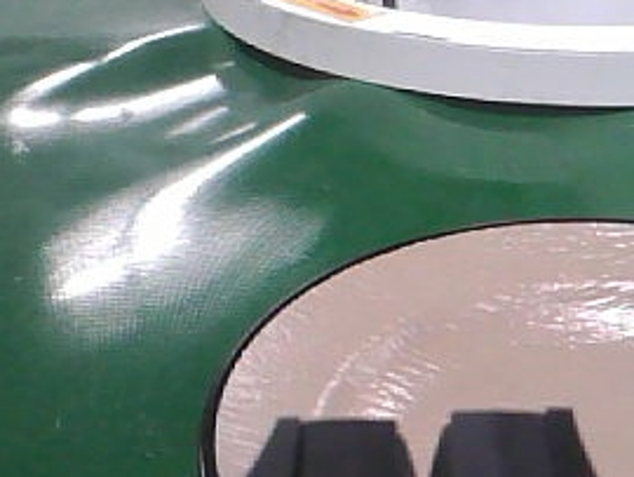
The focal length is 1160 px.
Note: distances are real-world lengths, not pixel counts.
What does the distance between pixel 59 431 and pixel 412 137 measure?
264 millimetres

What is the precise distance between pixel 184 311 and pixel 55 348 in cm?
4.9

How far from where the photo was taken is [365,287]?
1.216 feet

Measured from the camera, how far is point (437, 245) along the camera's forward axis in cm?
38.8

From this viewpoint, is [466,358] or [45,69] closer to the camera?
[466,358]

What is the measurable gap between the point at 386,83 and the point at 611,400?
0.334 meters

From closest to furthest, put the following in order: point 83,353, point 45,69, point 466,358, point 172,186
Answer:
point 466,358 < point 83,353 < point 172,186 < point 45,69

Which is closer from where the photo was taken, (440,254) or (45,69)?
(440,254)

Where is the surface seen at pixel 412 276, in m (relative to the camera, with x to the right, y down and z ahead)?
(0.031, 0.012, 0.377)

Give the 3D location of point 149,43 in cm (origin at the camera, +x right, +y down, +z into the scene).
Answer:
(-10.5, -12.3, 74.3)

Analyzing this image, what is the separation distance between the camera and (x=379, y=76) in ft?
2.087

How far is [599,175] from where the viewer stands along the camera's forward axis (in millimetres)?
531

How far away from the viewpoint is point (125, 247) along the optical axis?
0.499 meters

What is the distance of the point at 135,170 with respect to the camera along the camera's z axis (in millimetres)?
571

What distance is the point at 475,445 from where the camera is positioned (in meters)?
0.106

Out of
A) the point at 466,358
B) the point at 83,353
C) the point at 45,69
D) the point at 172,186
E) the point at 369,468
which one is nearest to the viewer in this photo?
the point at 369,468

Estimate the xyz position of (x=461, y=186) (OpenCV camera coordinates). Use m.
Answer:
(0.067, -0.024, 0.531)

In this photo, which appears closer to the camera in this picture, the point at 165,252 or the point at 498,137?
the point at 165,252

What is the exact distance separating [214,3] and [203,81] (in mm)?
86

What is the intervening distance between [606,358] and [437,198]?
0.186 meters

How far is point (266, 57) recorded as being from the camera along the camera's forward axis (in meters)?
0.709

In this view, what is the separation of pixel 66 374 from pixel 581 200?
0.234 metres

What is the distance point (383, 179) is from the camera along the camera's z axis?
54.1 cm
